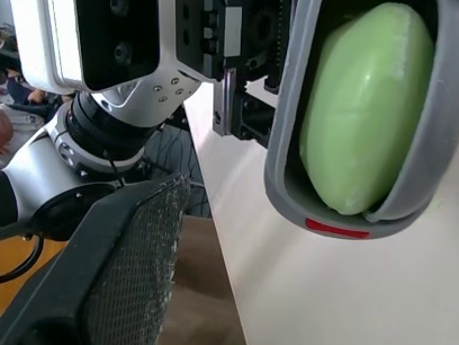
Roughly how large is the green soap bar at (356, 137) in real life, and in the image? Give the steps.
Physical size ≈ 4.3 cm
Endpoints: (338, 211), (391, 4)
Apparent size = √((391 - 338)² + (211 - 4)²) = 214 px
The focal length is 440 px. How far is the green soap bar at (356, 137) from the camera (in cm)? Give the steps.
Depth = focal length · physical size / apparent size = 440 · 4.3 / 214 = 8.8 cm
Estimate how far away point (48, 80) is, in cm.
14.7
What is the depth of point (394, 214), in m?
0.091
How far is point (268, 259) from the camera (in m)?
0.313
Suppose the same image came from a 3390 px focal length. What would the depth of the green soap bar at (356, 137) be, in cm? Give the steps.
Depth = focal length · physical size / apparent size = 3390 · 4.3 / 214 = 68.1 cm
